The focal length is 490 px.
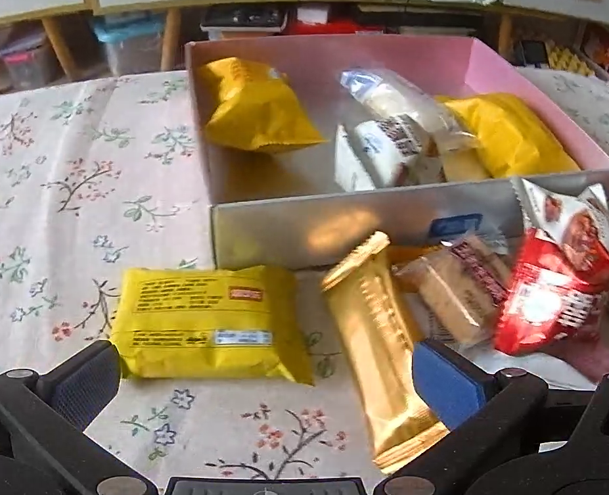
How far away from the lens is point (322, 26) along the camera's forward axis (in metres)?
1.02

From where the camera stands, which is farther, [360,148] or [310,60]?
[310,60]

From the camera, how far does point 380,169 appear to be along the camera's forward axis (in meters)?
0.24

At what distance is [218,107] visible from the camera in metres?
0.29

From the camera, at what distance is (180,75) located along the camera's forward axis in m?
0.40

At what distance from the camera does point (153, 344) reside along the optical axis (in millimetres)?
192

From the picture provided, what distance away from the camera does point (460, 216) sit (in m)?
0.24

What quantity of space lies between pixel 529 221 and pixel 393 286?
0.08m

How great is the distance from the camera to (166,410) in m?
0.19

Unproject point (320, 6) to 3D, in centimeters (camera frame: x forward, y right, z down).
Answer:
(100.3, 4.2, -53.4)

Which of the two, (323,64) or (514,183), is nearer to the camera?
(514,183)

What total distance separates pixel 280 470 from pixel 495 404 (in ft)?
0.39

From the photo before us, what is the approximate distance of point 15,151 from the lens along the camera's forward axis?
31.2 cm

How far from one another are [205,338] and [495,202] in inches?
6.28

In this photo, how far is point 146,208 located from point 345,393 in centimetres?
15.8

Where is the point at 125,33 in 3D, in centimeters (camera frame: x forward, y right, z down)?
(96.9, -39.5, -47.6)

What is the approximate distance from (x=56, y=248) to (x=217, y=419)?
0.14 m

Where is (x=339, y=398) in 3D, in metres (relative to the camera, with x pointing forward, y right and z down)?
(0.202, 0.015, 0.064)

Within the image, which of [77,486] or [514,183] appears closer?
[77,486]

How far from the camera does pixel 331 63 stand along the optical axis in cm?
37.2

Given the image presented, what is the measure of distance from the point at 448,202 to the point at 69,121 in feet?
0.92

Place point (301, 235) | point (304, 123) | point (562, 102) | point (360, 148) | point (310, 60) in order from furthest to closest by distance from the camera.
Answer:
point (562, 102) > point (310, 60) > point (304, 123) > point (360, 148) > point (301, 235)

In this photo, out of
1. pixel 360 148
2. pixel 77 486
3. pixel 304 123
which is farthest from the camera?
pixel 304 123
